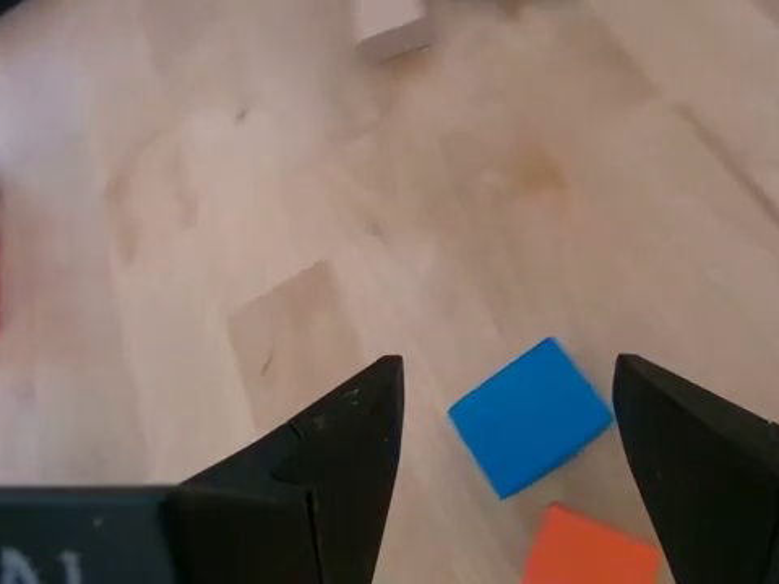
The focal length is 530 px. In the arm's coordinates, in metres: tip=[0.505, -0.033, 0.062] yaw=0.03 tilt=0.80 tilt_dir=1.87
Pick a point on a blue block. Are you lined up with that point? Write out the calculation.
Blue block: at (531, 416)
Where the gripper would land if lowered vertically: (532, 420)
Gap right in the image ~ 0.000 m
Gap up in the image ~ 0.001 m
Image right, in the arm's axes = (cos(yaw), sin(yaw)) = (cos(0.03), sin(0.03)) = (1.000, 0.030)
Image up, in the arm's axes = (-sin(yaw), cos(yaw)) = (-0.030, 1.000)
Move = gap right * image right + gap up * image up = 0.000 * (1.000, 0.030) + 0.001 * (-0.030, 1.000) = (0.000, 0.001) m
New position = tip + move = (0.505, -0.033) + (0.000, 0.001) = (0.505, -0.032) m
Distance to move = sqrt(0.000**2 + 0.001**2) = 0.001 m
Lined up (within 0.02 m)? 0.001 < 0.02, so yes
